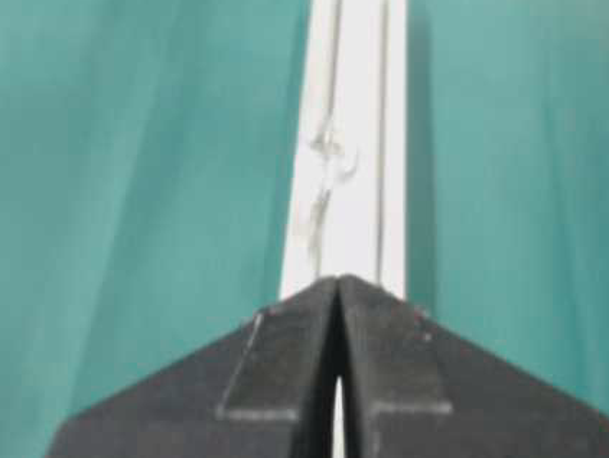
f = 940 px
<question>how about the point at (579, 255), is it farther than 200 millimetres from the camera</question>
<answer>yes</answer>
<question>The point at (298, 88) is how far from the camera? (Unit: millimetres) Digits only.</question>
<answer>566</answer>
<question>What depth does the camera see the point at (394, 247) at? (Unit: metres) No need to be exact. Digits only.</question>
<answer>0.46</answer>
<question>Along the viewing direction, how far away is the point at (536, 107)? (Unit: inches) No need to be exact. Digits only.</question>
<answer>23</answer>
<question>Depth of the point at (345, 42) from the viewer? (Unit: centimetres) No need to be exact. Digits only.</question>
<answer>56</answer>
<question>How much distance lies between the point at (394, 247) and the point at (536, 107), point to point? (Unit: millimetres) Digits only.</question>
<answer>174</answer>
